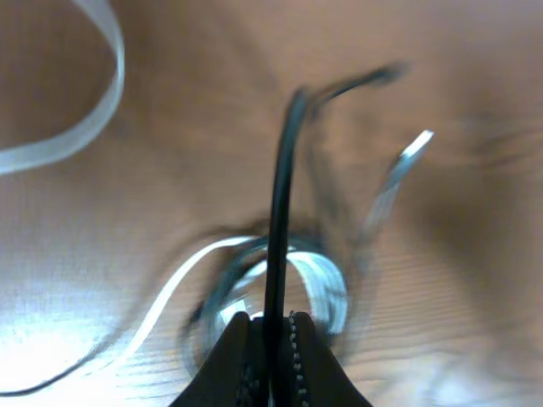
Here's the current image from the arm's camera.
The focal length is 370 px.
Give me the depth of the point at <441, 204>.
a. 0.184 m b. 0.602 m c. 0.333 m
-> c. 0.333 m
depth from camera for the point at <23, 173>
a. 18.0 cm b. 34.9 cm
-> a. 18.0 cm
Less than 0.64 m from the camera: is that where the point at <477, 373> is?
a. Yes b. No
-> a. Yes
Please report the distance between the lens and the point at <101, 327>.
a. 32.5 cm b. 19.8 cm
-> b. 19.8 cm
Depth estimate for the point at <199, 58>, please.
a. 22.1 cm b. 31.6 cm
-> a. 22.1 cm
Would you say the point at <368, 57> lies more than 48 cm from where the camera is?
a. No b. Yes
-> a. No
